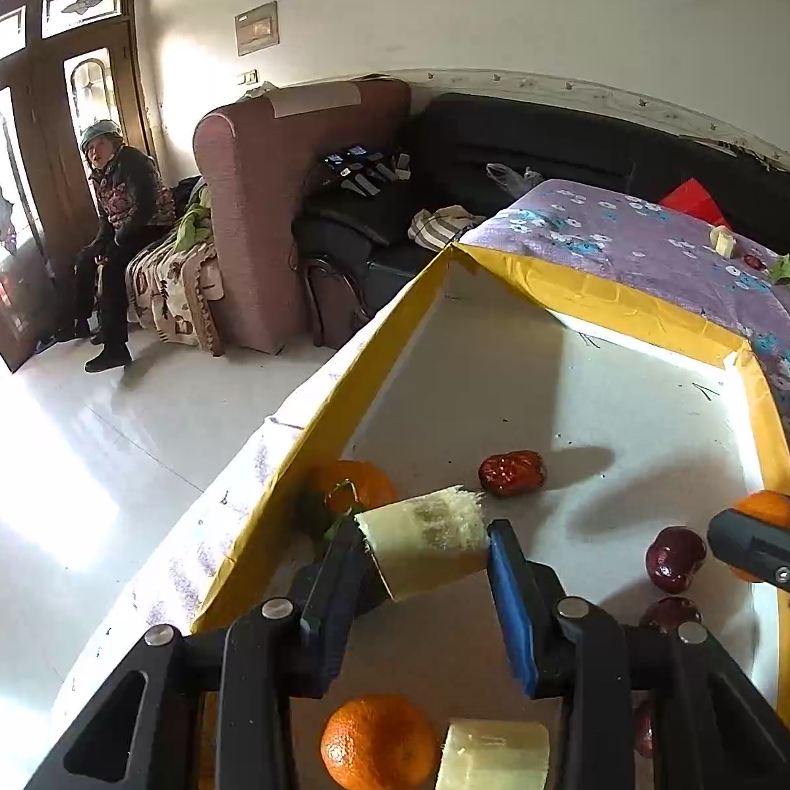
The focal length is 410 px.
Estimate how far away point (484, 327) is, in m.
0.258
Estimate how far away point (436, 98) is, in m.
1.218
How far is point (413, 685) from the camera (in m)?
0.127
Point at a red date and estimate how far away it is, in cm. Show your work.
Pixel: (510, 474)
Opposite edges: (508, 452), (516, 495)
Apparent size = √((516 − 508)² + (495 − 452)²) = 44 px
True size ≈ 1.9 cm
Depth = focal length × true size ÷ apparent size = 410 × 1.9 ÷ 44 = 17.7 cm
